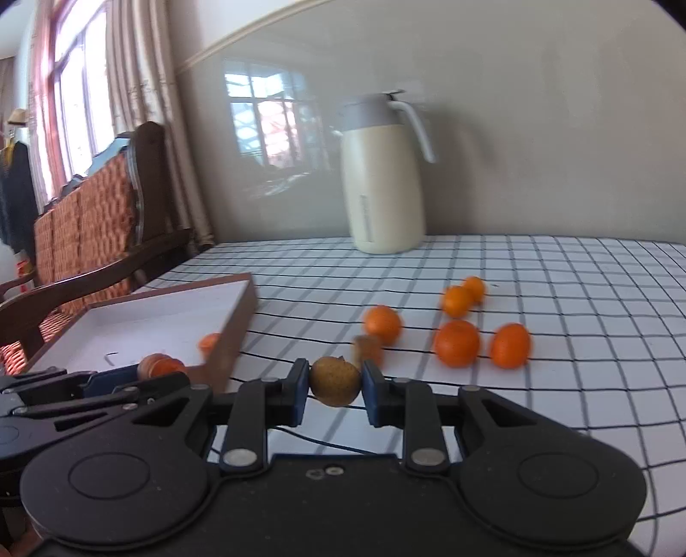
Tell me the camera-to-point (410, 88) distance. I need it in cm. 52 cm
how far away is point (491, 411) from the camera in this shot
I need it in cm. 8 cm
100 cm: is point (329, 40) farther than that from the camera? nope
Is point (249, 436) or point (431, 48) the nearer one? point (249, 436)
